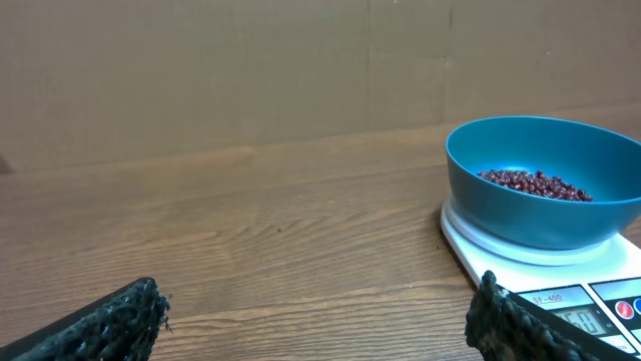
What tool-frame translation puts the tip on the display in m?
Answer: right 0.194 m, down 0.125 m, forward 0.102 m
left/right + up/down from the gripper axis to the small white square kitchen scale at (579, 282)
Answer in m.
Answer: right 0.211 m, down 0.117 m
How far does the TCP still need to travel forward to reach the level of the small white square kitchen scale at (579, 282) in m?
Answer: around 0.130 m
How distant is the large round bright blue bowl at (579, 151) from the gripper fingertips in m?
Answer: around 0.360 m
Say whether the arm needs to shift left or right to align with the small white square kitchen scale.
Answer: right
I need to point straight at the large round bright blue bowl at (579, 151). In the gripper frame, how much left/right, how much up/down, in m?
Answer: right 0.264 m, down 0.046 m
